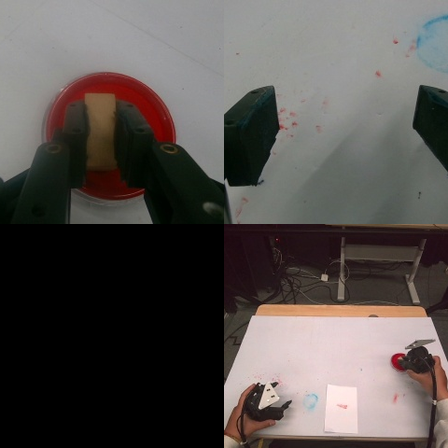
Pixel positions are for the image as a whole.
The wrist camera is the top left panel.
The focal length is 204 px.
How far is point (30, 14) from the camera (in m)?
0.162
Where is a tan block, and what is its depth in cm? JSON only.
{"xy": [100, 131], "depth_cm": 9.2}
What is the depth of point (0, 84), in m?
0.139
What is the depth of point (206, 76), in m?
0.156
